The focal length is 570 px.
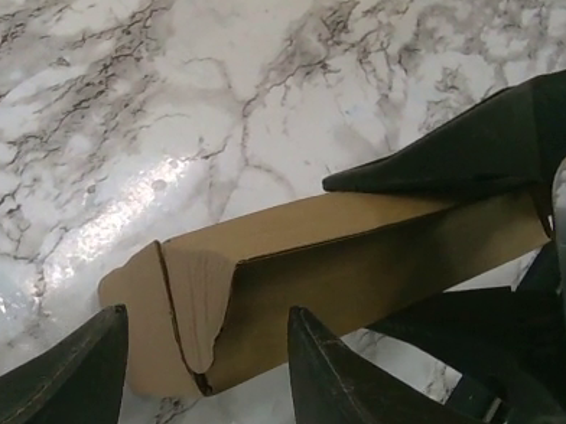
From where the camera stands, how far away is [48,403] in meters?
0.080

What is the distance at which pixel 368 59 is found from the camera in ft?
1.258

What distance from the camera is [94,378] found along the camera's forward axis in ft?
0.345

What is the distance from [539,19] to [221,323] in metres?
0.447

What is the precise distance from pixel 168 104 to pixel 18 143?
81 mm

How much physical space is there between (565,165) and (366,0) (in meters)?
0.349

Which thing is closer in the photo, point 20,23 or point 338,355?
point 338,355

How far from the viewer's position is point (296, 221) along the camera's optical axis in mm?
172

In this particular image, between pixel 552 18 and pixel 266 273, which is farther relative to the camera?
pixel 552 18

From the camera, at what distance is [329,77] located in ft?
1.190

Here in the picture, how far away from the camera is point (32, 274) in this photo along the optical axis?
24.2 centimetres

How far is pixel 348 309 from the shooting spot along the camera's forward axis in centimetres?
19.8

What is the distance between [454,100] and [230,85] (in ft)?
0.554

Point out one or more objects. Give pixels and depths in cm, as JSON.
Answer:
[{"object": "paper box", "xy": [342, 271], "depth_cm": 19.8}]

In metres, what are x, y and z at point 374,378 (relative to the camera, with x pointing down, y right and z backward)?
(0.028, 0.015, -0.094)

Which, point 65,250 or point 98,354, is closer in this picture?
point 98,354

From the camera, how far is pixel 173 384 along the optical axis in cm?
18.3

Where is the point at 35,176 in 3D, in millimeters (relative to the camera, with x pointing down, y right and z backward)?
(-17, -116, -257)
